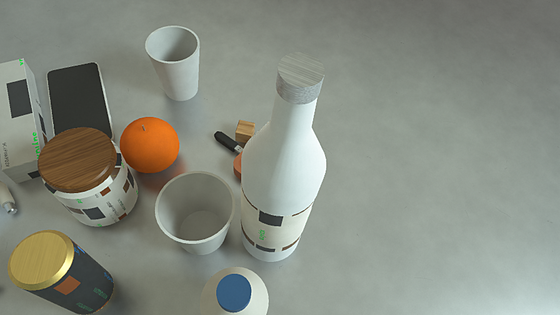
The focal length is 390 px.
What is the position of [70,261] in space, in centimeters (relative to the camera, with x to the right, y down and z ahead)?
(-18.2, 9.1, 33.6)

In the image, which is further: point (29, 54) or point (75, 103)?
point (29, 54)

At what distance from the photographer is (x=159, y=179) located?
527 mm

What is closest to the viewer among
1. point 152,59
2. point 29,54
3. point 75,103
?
point 152,59

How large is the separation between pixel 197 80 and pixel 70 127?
19.1 cm

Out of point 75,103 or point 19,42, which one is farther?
point 19,42

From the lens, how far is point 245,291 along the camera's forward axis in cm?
33.0

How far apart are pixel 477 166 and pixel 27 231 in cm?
62.6

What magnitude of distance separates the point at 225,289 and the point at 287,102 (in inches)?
6.87

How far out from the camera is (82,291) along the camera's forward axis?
373 millimetres

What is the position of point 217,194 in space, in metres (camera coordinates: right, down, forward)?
(-0.076, 0.044, 0.467)

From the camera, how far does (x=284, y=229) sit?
0.39 metres

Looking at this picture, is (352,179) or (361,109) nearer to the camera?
(352,179)

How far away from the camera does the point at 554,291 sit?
49.5cm

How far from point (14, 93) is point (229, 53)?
1.053ft

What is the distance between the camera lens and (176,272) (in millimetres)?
466

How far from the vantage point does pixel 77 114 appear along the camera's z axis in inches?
22.03

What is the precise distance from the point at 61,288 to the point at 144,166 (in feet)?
0.60

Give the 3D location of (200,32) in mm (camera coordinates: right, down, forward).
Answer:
(-140, -220, 679)

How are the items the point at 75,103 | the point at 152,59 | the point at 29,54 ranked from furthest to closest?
the point at 29,54, the point at 75,103, the point at 152,59

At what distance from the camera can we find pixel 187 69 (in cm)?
53.6

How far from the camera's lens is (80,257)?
35.7cm

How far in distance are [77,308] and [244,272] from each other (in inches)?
7.22
